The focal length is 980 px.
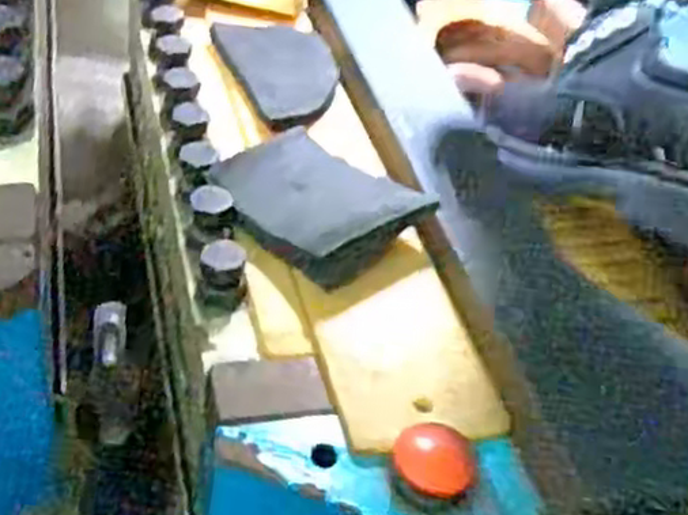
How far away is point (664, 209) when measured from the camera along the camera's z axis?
0.512 metres

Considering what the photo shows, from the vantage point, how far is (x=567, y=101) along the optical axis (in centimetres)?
58.4

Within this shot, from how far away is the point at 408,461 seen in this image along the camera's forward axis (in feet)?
1.321

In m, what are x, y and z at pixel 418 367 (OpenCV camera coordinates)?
(0.033, 0.049, 0.457)

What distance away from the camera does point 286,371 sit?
0.453 metres

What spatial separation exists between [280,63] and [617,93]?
0.201 m

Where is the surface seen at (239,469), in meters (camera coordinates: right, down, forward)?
(-0.044, 0.088, 0.425)

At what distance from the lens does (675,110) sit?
50.7cm

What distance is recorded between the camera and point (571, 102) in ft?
1.912

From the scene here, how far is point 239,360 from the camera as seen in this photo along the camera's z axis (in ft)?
1.493

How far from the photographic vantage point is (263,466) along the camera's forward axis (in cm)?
41.8

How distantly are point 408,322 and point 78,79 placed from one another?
1.777 ft

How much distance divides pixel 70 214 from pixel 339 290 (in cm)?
38.5

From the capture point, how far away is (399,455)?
0.405m

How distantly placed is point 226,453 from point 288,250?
0.113m

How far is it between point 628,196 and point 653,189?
1.3 centimetres

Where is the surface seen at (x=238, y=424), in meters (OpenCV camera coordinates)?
(-0.045, 0.070, 0.424)
